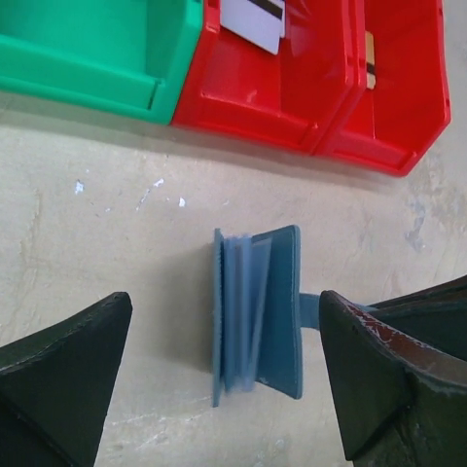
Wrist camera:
The distance from the fingertips to the small blue bifold wallet at [262, 310] is 9 cm.
